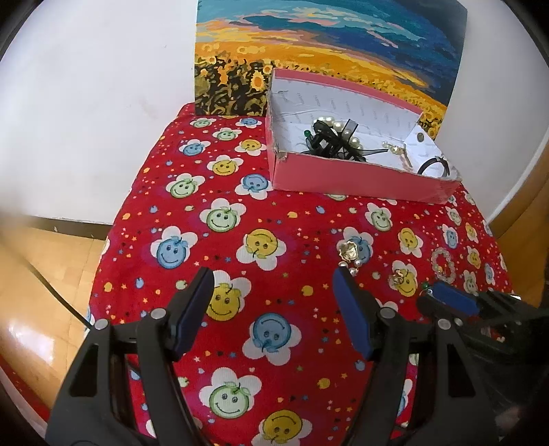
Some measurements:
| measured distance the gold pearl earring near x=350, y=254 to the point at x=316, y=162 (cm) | 8.7 |
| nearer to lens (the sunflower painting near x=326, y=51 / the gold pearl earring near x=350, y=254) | gold pearl earring |
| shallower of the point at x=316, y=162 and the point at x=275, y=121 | point at x=316, y=162 |
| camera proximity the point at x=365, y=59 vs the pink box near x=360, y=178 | pink box near x=360, y=178 |
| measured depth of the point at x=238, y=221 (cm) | 18.3 |
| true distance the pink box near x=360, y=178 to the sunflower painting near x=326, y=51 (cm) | 22.0 |
